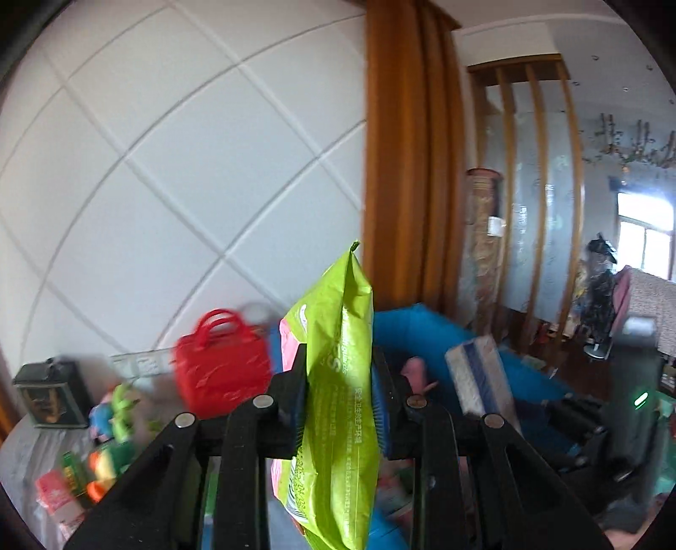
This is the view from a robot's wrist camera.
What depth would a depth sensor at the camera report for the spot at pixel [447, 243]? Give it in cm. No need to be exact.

Approximately 96 cm.

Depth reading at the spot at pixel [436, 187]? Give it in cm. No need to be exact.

Approximately 83 cm.

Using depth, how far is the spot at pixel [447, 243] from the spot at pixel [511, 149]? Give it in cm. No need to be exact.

Approximately 80 cm.

